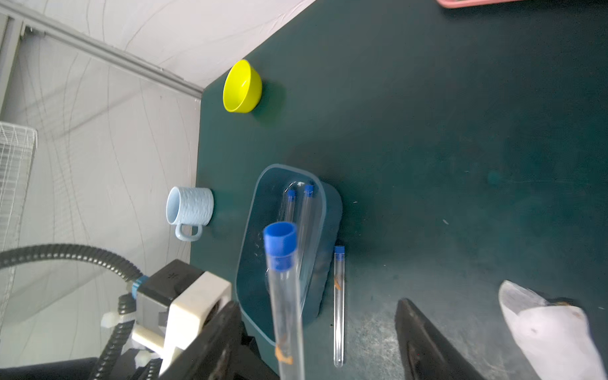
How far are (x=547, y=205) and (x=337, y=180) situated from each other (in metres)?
0.244

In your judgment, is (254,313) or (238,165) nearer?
(254,313)

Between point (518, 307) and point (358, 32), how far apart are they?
1.358ft

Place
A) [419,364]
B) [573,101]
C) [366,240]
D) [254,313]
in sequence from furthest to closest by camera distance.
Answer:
[254,313] → [366,240] → [573,101] → [419,364]

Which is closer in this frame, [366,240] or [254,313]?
[366,240]

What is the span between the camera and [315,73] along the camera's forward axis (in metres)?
0.434

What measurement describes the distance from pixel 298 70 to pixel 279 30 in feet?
0.489

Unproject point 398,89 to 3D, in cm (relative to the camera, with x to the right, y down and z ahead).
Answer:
(13.8, -13.7, 31.8)

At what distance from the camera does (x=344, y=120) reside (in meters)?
0.374

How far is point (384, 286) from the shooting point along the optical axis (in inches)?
11.68

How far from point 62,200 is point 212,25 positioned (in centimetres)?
51.9

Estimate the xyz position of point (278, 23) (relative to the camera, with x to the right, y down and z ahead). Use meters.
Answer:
(-0.060, -0.378, 0.541)

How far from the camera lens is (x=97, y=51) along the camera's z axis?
0.601 meters

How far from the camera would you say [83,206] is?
562 millimetres

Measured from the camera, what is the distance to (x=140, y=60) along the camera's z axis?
662mm

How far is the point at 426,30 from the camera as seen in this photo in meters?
0.301

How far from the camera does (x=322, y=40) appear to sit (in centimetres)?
43.3

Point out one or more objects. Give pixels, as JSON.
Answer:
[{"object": "blue cap", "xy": [280, 239]}]
